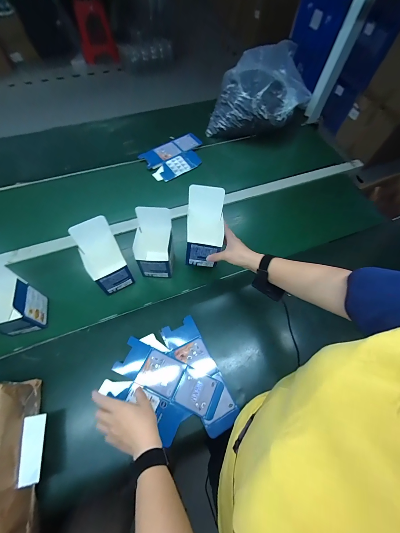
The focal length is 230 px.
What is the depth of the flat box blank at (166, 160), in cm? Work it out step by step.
Edge pixels: (147, 167), (201, 143)
Real size ≈ 22.4 cm
Size in pixels = √((201 - 147)² + (167 - 143)²) = 59 px
Distance from the camera = focal length · real size / size in pixels = 230 · 22.4 / 59 = 87.3 cm
